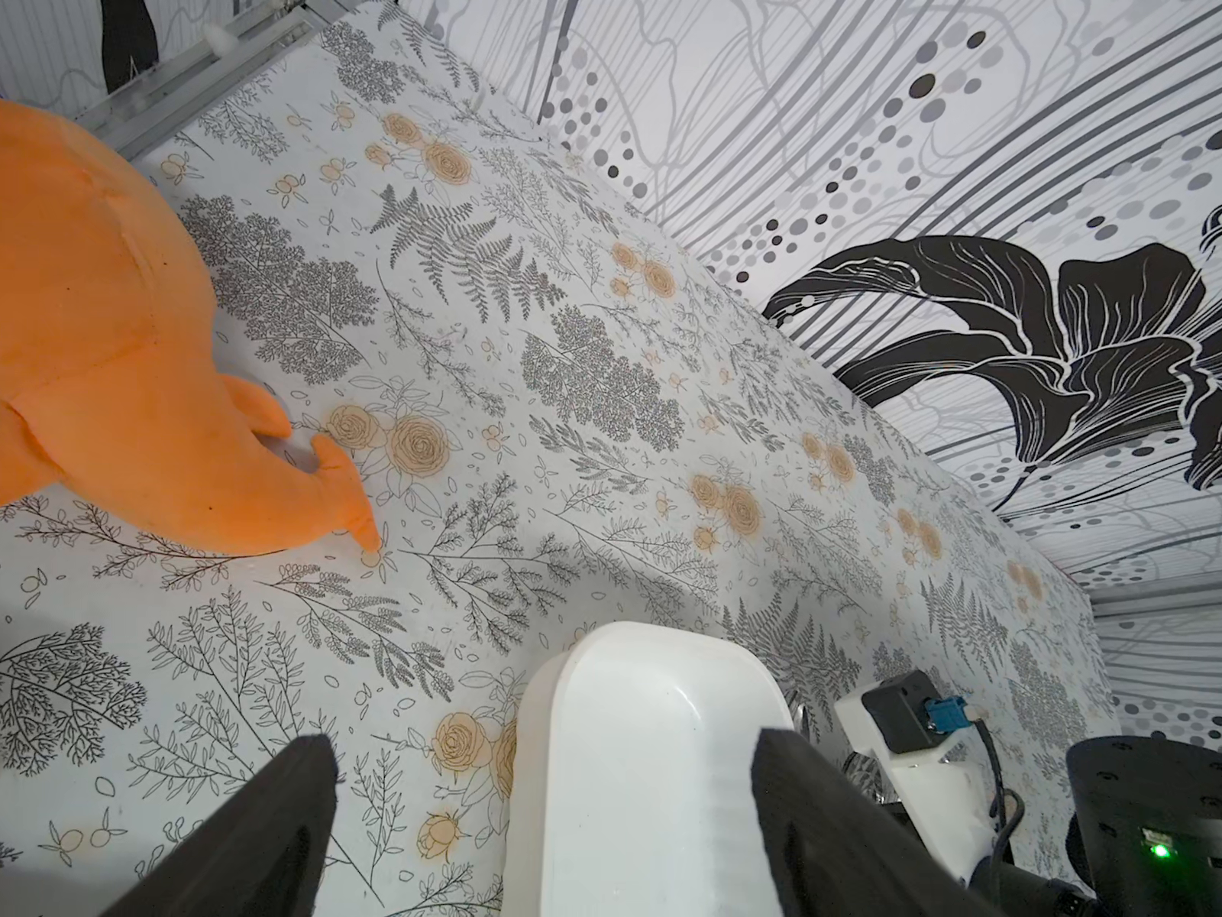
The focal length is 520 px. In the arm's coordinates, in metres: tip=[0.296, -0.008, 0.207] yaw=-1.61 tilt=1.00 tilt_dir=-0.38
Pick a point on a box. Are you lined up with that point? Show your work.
Box: pixel (637, 795)
Spot straight below the gripper: (352, 737)
Gap right in the image ~ 0.169 m
Gap up in the image ~ -0.030 m
Image right, in the arm's axes = (cos(yaw), sin(yaw)) = (cos(-1.61), sin(-1.61)) = (-0.039, -0.999)
Image up, in the arm's axes = (-sin(yaw), cos(yaw)) = (0.999, -0.039)
Move = gap right * image right + gap up * image up = 0.169 * (-0.039, -0.999) + (-0.030) * (0.999, -0.039) = (-0.037, -0.168) m
Goal = tip + move = (0.296, -0.008) + (-0.037, -0.168) = (0.259, -0.176) m
Distance to move = sqrt((-0.037)**2 + (-0.168)**2) = 0.172 m
Lined up (within 0.02 m)? 0.172 >= 0.02, so no
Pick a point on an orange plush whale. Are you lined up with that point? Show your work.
Orange plush whale: pixel (33, 317)
Spot straight below the gripper: (352, 737)
Gap right in the image ~ -0.143 m
Gap up in the image ~ 0.128 m
Image right, in the arm's axes = (cos(yaw), sin(yaw)) = (cos(-1.61), sin(-1.61)) = (-0.039, -0.999)
Image up, in the arm's axes = (-sin(yaw), cos(yaw)) = (0.999, -0.039)
Move = gap right * image right + gap up * image up = -0.143 * (-0.039, -0.999) + 0.128 * (0.999, -0.039) = (0.133, 0.138) m
Goal = tip + move = (0.296, -0.008) + (0.133, 0.138) = (0.429, 0.130) m
Distance to move = sqrt(0.133**2 + 0.138**2) = 0.192 m
Lined up (within 0.02 m)? 0.192 >= 0.02, so no
